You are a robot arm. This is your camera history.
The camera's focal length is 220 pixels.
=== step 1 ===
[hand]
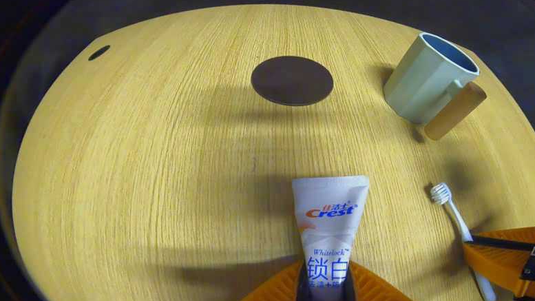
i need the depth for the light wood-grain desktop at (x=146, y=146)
around 7.1 inches

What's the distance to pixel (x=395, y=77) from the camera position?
around 7.3 inches

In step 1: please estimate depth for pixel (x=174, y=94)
around 8.3 inches

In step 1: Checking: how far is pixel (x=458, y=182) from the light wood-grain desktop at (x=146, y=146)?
around 11.9 inches

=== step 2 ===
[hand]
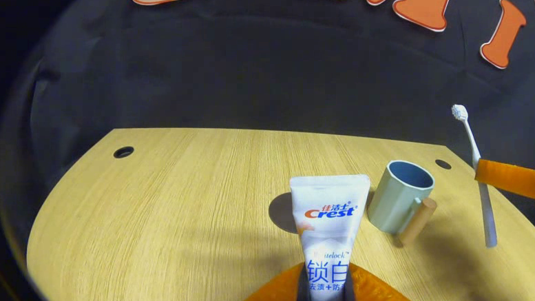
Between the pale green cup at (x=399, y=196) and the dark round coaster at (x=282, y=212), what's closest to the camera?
the pale green cup

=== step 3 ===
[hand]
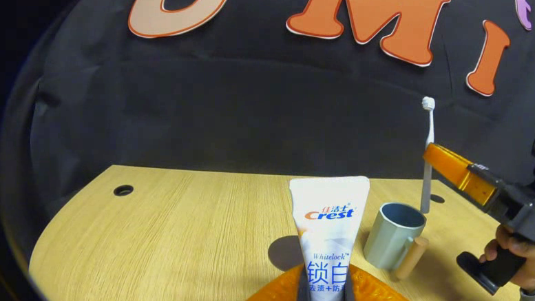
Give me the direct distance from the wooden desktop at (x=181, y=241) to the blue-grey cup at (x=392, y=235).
around 13.2 inches

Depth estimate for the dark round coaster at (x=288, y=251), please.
around 12.5 inches

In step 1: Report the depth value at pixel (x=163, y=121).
around 7.6 inches

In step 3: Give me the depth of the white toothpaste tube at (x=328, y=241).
around 4.2 inches

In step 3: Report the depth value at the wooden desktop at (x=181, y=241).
around 12.8 inches

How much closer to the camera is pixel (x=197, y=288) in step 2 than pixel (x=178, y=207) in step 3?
9.5 inches

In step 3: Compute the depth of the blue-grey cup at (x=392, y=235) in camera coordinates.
around 9.9 inches

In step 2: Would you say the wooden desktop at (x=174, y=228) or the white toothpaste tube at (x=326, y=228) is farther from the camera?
the wooden desktop

